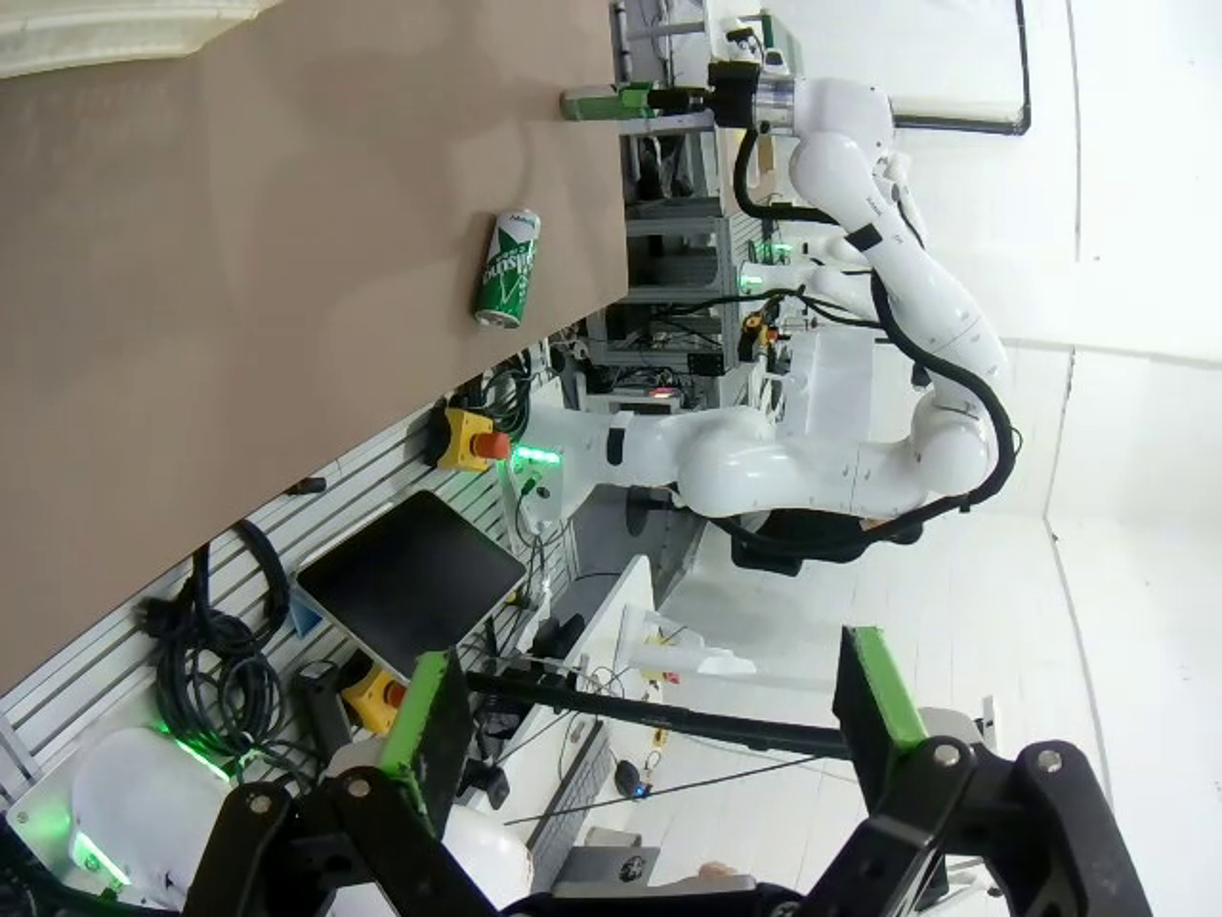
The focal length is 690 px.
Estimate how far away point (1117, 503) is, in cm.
406.7
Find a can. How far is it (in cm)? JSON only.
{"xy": [510, 268], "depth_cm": 73.1}
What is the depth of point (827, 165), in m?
0.764
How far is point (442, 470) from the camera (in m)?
0.943
